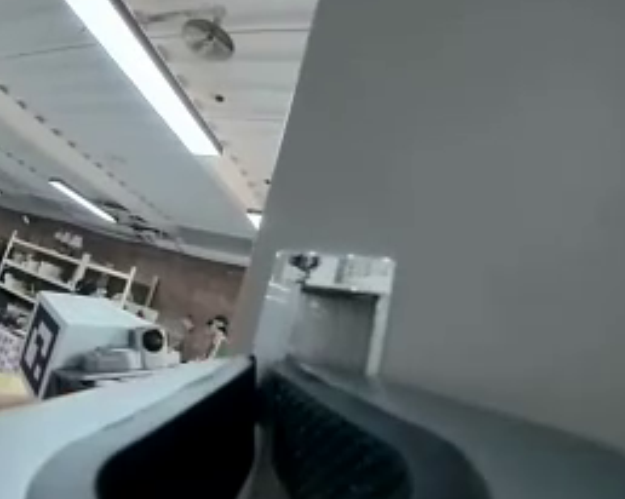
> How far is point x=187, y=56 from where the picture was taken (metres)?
1.747
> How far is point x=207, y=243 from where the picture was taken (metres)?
5.088
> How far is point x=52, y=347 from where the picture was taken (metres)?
0.201
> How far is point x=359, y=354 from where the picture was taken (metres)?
0.112
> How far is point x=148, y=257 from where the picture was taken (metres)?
5.129
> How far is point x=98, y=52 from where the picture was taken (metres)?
1.772
